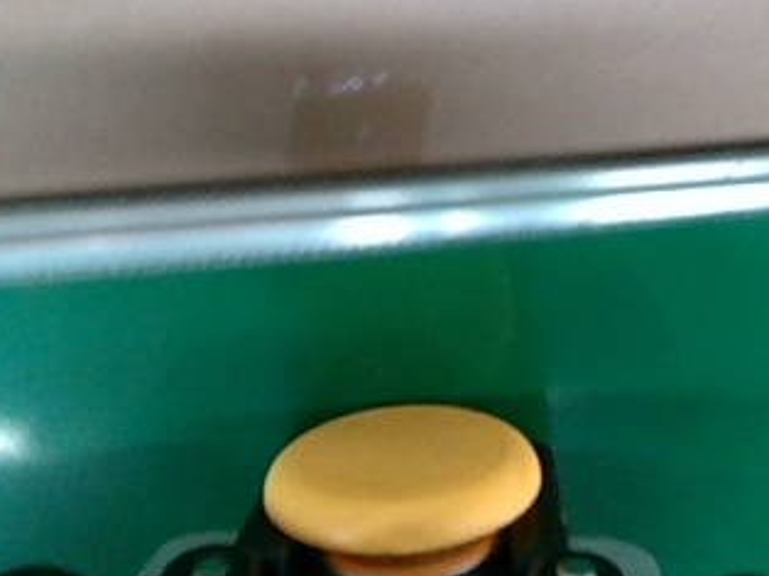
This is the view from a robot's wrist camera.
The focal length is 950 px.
Depth estimate for the yellow button, please. (in meters) Tell me briefly.
Answer: The yellow button sits about 0.129 m away.
Edge to edge, how wide is the yellow button (meters)? Tell me briefly.
Answer: Best guess: 0.038 m.
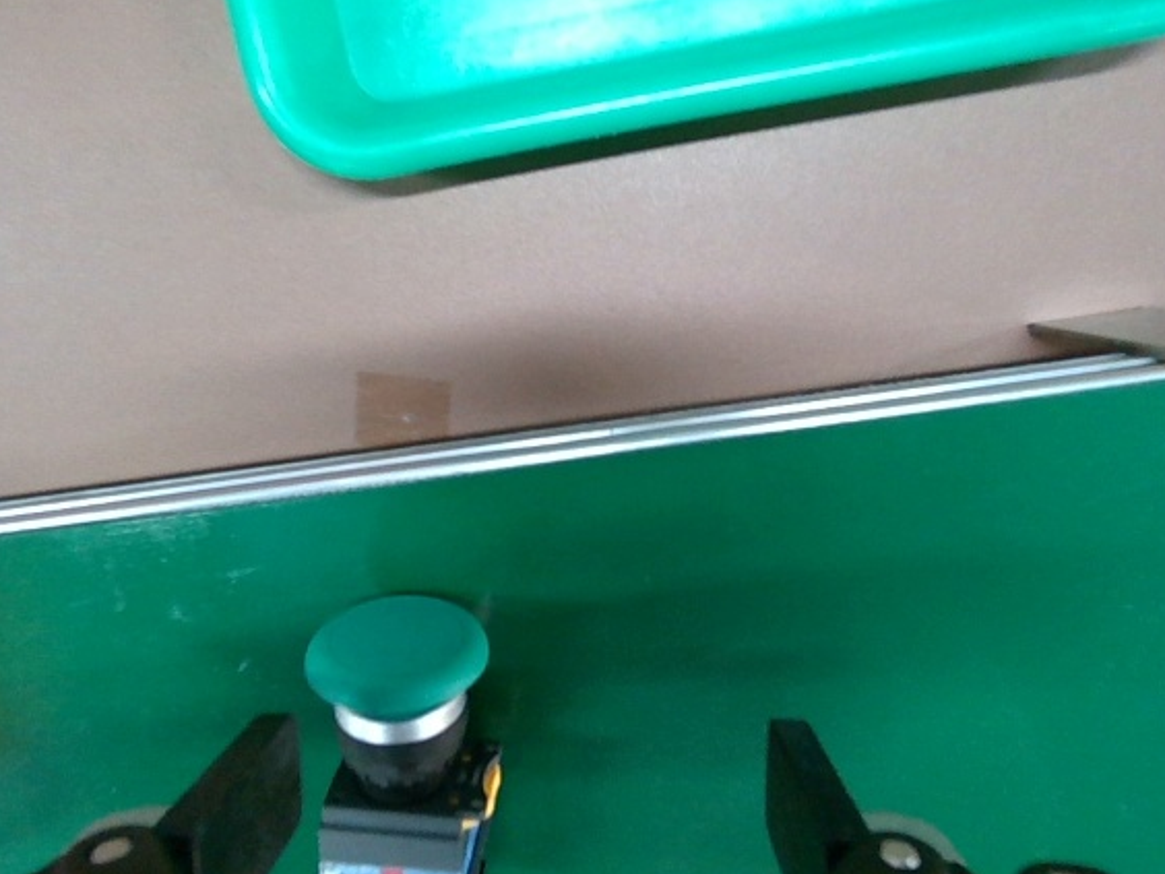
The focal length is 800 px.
Depth estimate for the shallow green plastic tray near (393,63), please. (in meters) Tell me briefly.
Answer: The shallow green plastic tray near (393,63) sits about 0.222 m away.
Edge to edge, how wide is the green-capped button (meters)? Tell me briefly.
Answer: Best guess: 0.038 m.
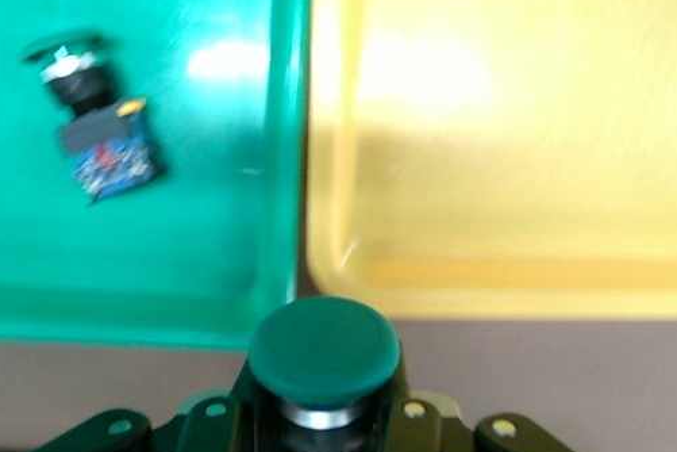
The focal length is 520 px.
Depth estimate for the yellow tray, please. (in meters) Tell me briefly.
Answer: The yellow tray sits about 0.282 m away.
Edge to edge, how wide is the green button (meters)? Tell me briefly.
Answer: Best guess: 0.037 m.
